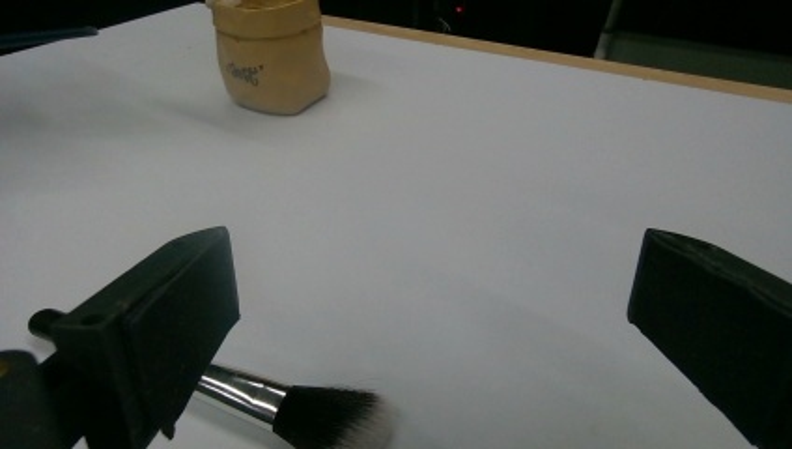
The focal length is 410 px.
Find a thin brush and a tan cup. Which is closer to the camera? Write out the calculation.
Thin brush: pixel (322, 418), depth ≈ 12.6 cm
Tan cup: pixel (271, 51), depth ≈ 28.0 cm
Comparison: 12.6 < 28.0
Answer: thin brush
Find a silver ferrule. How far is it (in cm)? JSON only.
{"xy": [234, 390], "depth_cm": 14.0}
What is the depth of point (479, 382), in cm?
14.9
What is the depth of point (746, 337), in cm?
6.8
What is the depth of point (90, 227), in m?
0.221
